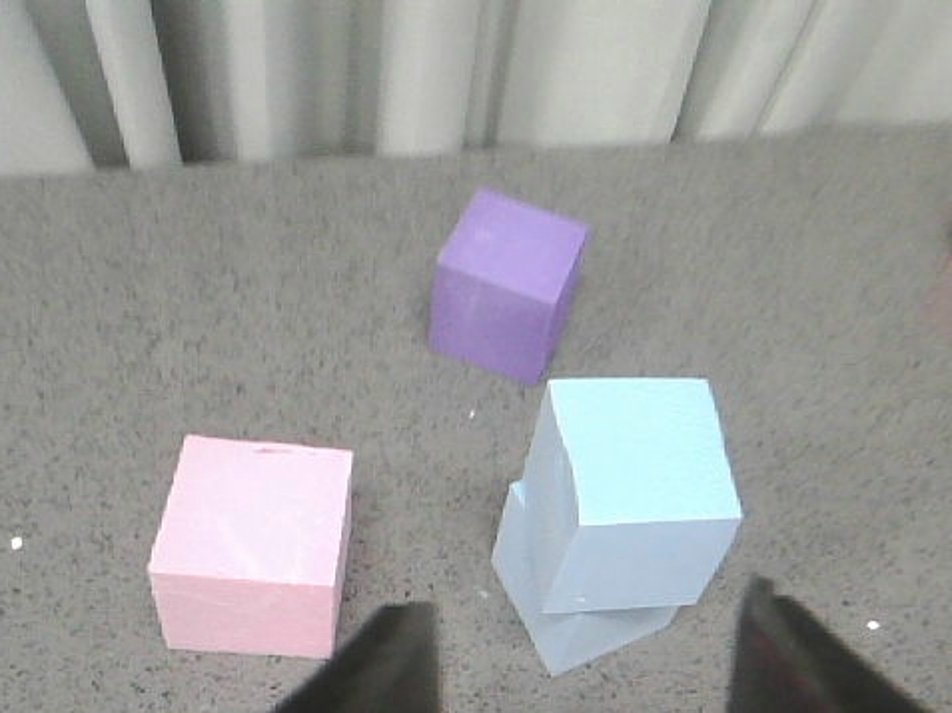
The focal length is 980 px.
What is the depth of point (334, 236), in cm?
53.2
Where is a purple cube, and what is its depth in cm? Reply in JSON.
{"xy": [507, 274], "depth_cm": 45.6}
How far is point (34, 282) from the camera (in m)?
0.47
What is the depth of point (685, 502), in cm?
31.8
